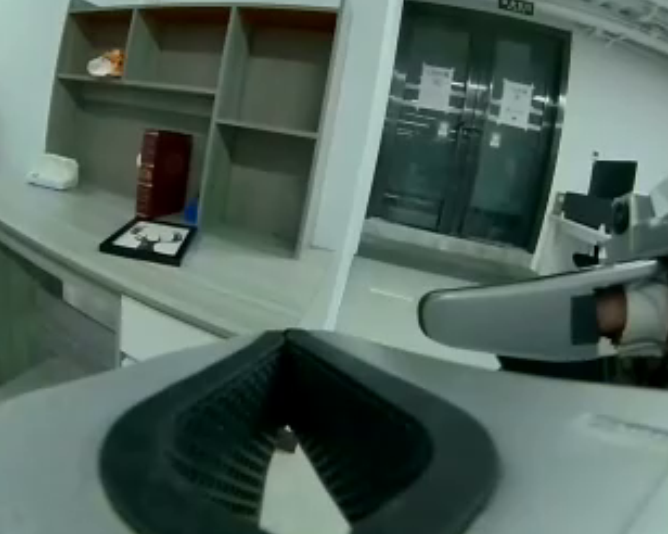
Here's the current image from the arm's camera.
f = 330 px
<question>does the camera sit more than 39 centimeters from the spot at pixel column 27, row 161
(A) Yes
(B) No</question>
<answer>(A) Yes</answer>
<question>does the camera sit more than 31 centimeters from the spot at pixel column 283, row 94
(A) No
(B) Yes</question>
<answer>(B) Yes</answer>
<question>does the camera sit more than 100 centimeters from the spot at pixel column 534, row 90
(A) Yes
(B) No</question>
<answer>(A) Yes</answer>
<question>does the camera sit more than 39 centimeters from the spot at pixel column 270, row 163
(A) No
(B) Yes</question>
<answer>(B) Yes</answer>
